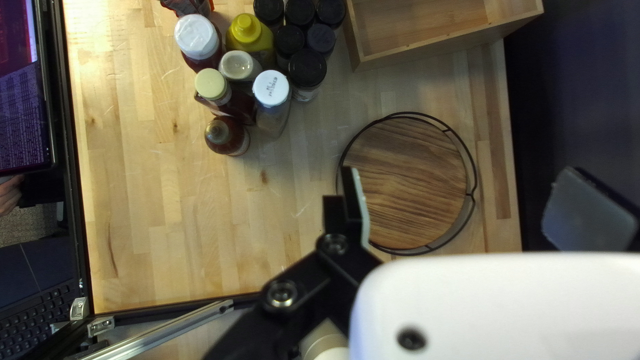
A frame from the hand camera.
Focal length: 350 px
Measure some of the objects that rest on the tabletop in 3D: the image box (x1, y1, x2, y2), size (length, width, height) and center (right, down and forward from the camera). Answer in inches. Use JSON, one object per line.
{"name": "white capped bottle", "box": [253, 70, 291, 138], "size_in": [2.5, 1.7, 8.3], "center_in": [-2.6, -3.8, 20.0]}

